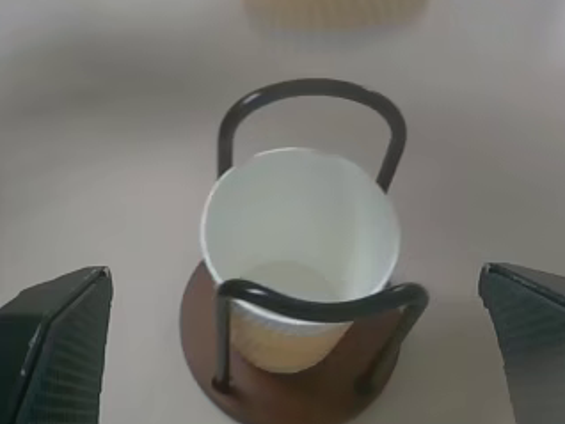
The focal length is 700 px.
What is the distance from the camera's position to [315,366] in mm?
323

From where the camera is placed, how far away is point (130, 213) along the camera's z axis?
0.362 m

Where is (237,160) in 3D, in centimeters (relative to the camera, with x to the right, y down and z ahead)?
(-2.5, -2.8, 38.3)

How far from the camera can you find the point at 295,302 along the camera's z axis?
217 millimetres

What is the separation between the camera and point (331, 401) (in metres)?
0.316

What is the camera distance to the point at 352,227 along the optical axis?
283 mm

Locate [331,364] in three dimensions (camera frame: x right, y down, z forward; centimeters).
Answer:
(2.2, 7.0, 32.4)

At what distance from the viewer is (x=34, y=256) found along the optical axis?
34.5cm

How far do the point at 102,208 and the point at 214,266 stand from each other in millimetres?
130

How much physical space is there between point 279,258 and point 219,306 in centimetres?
8.6

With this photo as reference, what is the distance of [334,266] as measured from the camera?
32.2 centimetres

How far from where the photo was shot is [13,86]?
15.61 inches

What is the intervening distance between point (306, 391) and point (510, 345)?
0.749ft

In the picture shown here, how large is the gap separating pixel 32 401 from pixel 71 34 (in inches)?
15.30

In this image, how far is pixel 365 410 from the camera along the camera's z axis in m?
0.321

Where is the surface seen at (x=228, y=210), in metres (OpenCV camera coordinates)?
(-0.021, -0.001, 0.268)

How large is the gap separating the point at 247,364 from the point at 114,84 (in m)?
0.186
